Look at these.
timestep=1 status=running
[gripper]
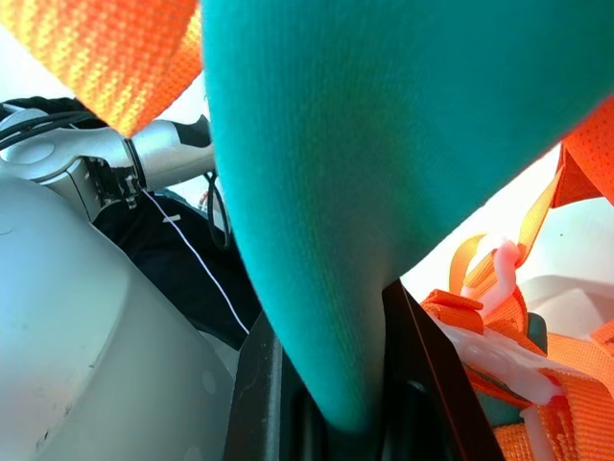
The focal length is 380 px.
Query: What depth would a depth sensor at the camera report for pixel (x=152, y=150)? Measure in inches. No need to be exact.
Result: The estimated depth of pixel (x=152, y=150) from the camera is 14 inches.
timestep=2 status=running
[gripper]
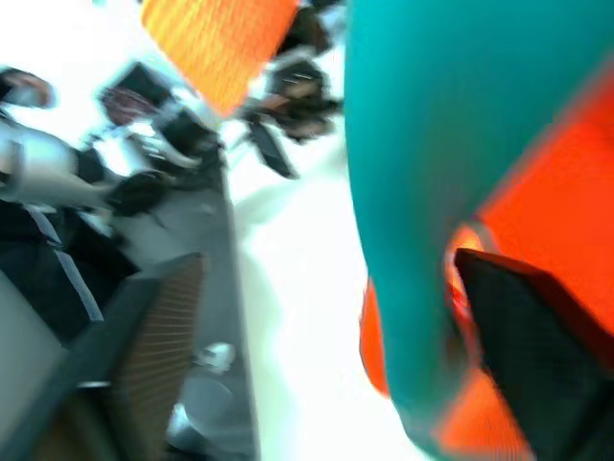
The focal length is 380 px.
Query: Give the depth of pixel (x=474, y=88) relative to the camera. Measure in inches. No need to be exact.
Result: The photo places pixel (x=474, y=88) at a depth of 3 inches.
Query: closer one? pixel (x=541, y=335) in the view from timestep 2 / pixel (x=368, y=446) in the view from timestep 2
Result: In the comparison between pixel (x=541, y=335) in the view from timestep 2 and pixel (x=368, y=446) in the view from timestep 2, the closer to the camera is pixel (x=541, y=335) in the view from timestep 2.
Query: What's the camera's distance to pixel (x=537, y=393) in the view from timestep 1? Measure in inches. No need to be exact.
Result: The camera sees pixel (x=537, y=393) in the view from timestep 1 at a depth of 4 inches.
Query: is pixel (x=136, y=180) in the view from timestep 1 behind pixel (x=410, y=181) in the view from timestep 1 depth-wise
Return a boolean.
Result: True
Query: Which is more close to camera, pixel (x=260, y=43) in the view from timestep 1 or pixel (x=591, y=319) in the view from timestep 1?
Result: Between pixel (x=260, y=43) in the view from timestep 1 and pixel (x=591, y=319) in the view from timestep 1, the lens is nearest to pixel (x=260, y=43) in the view from timestep 1.
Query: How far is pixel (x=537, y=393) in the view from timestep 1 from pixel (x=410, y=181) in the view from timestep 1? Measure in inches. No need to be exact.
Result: The distance from pixel (x=537, y=393) in the view from timestep 1 to pixel (x=410, y=181) in the view from timestep 1 is 3 inches.
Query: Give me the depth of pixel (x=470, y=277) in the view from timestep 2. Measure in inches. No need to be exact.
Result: Pixel (x=470, y=277) in the view from timestep 2 has a depth from the camera of 3 inches.
